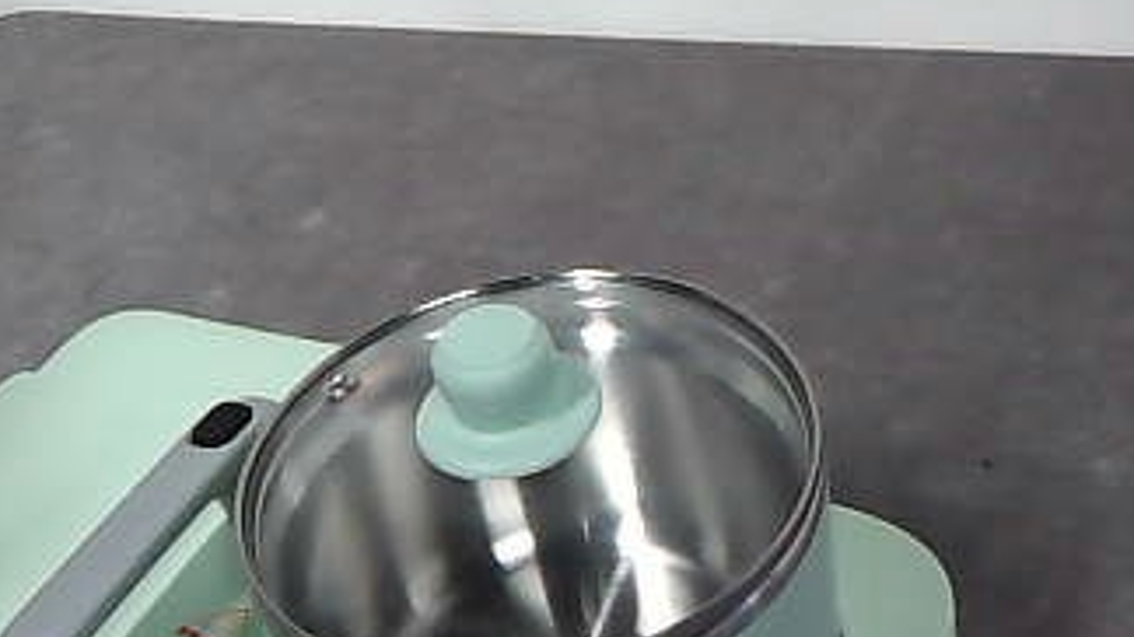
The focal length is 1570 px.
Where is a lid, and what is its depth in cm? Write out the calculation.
Pixel: (561, 467)
Opposite edges: (247, 562), (817, 420)
Size in the image = sqrt((817 - 247)**2 + (562 - 420)**2) = 587 px
Real size ~ 15.1 cm
Distance from the camera = focal length * real size / size in the image = 1570 * 15.1 / 587 = 40.4 cm
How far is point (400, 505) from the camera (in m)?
0.431
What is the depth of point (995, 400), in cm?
59.7
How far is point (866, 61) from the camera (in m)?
0.813
